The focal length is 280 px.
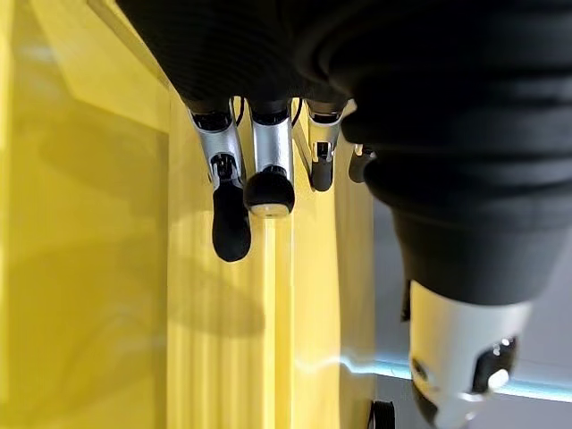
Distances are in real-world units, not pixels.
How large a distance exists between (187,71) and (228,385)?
118 mm

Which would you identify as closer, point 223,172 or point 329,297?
point 223,172

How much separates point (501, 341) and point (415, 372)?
2.4 cm

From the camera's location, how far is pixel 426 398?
0.075 metres

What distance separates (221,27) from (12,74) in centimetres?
21.9

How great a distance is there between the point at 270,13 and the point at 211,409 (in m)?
0.138

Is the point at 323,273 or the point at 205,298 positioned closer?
the point at 205,298

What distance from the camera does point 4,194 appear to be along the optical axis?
0.179m

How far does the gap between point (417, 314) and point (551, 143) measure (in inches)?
1.73

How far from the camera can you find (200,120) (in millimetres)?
110

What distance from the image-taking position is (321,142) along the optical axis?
157 mm

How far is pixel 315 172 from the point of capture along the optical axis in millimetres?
180

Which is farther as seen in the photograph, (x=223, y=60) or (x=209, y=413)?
(x=209, y=413)

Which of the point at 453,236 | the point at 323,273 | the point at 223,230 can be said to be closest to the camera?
the point at 453,236

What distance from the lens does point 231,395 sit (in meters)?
0.119

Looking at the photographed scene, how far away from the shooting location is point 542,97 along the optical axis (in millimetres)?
41

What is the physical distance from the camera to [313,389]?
17.7 centimetres

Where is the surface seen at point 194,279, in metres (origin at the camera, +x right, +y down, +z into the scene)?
(-0.042, 0.021, 0.121)

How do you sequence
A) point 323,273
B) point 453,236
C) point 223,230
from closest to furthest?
point 453,236 < point 223,230 < point 323,273

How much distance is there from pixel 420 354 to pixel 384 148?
53 millimetres

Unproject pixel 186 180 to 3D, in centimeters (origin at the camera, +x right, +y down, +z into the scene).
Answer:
(-4.6, -2.2, 12.3)

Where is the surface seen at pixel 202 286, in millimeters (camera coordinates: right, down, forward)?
(-39, 24, 120)

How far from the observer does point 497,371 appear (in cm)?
6.6
